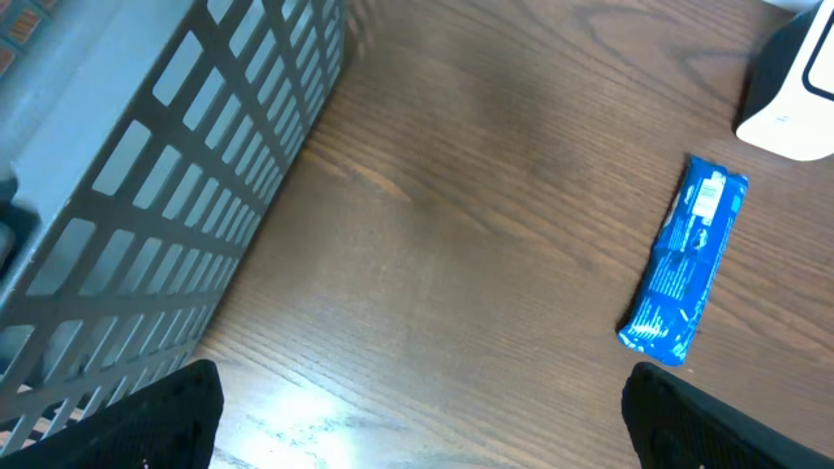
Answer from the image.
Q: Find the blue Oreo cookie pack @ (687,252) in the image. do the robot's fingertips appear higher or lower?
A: lower
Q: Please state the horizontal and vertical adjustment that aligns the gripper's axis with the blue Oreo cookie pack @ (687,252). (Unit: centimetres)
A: 23.7 cm right and 10.4 cm down
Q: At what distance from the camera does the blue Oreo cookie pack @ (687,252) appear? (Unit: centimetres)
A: 37.1 cm
